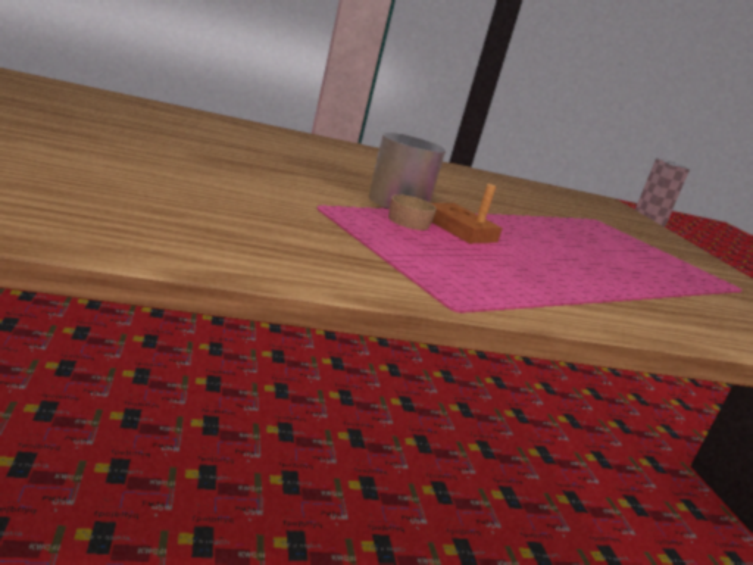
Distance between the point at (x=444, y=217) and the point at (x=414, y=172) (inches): 2.7
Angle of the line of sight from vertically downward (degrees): 68
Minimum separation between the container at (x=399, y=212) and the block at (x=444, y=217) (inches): 0.4
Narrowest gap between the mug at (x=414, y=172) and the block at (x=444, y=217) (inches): 0.4
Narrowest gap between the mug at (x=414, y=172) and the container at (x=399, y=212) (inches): 0.4
